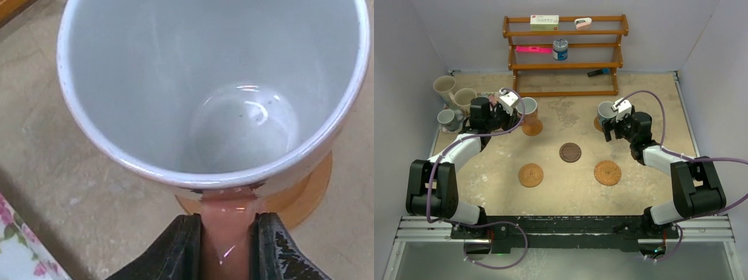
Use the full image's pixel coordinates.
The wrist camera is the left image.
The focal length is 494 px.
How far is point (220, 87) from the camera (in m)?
0.187
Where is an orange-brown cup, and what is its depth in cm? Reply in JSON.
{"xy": [215, 47], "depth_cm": 17.6}
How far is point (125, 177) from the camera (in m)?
0.274
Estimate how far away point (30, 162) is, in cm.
27.8
